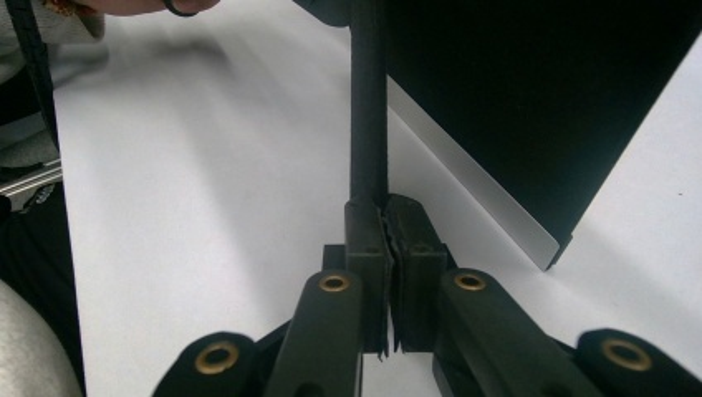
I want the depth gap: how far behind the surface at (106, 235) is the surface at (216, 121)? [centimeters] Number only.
4

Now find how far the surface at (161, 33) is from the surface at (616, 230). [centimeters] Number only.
32

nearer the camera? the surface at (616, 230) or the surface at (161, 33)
surface at (616, 230)

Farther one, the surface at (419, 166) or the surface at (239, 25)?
surface at (239, 25)

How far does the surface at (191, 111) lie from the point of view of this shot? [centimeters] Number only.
22

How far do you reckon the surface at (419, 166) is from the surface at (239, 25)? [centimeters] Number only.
19

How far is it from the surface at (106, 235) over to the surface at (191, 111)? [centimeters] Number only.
9

